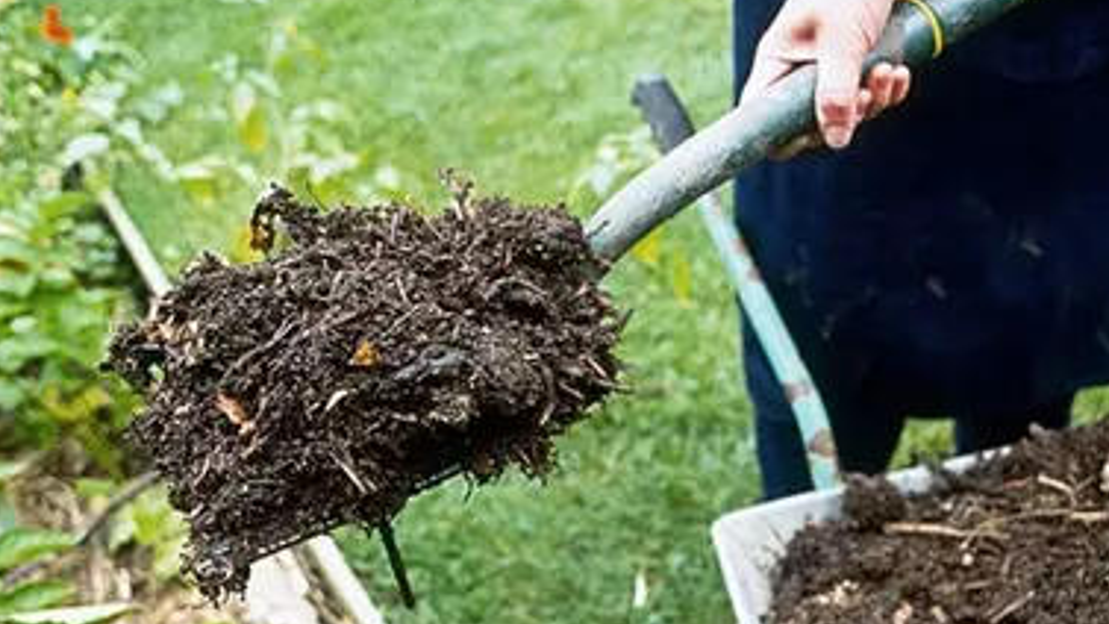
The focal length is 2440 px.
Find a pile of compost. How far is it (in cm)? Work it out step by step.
Pixel: (363, 369)
Endpoints: (139, 445), (598, 275)
Span in pixels = sqrt((598 - 139)^2 + (445 - 275)^2) = 489 px
Actual span: about 31.4 cm
Depth = focal length * actual span / span in pixels = 2440 * 31.4 / 489 = 156.7 cm
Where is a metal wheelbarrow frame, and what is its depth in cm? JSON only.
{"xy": [804, 381], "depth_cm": 194.8}
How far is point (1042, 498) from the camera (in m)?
1.90
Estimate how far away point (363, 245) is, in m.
1.63
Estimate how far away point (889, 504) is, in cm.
190.5
